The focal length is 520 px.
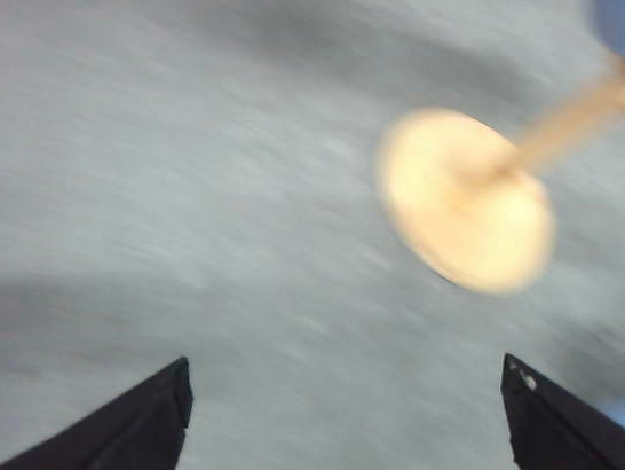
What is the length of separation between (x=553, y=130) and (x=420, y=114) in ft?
0.418

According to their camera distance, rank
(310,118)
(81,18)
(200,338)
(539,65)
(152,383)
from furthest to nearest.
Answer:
(539,65)
(310,118)
(81,18)
(200,338)
(152,383)

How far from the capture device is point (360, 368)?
30.9cm

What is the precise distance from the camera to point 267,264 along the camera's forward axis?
1.029 ft

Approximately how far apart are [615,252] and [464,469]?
0.268 m

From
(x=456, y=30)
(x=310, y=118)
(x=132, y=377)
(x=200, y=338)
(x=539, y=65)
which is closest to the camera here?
(x=132, y=377)

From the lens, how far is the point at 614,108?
0.285 m

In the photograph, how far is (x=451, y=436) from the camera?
0.315 meters

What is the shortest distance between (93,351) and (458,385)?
0.714 feet

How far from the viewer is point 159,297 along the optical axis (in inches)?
11.03

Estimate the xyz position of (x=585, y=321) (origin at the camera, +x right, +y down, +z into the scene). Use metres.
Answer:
(0.220, 0.070, 0.407)

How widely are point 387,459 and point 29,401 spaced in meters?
0.184

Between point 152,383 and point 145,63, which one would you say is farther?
point 145,63

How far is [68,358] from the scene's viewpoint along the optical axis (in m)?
0.251

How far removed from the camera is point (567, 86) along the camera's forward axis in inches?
21.18

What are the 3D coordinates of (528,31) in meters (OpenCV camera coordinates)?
(0.230, -0.217, 0.549)

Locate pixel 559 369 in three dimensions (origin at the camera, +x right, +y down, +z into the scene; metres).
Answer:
(0.182, 0.100, 0.373)

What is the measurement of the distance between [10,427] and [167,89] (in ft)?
0.676

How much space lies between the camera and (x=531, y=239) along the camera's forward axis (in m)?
0.403

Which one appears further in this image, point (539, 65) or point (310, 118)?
point (539, 65)

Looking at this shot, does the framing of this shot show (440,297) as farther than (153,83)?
Yes

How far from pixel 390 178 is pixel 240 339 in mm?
163

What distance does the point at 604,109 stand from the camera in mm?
289
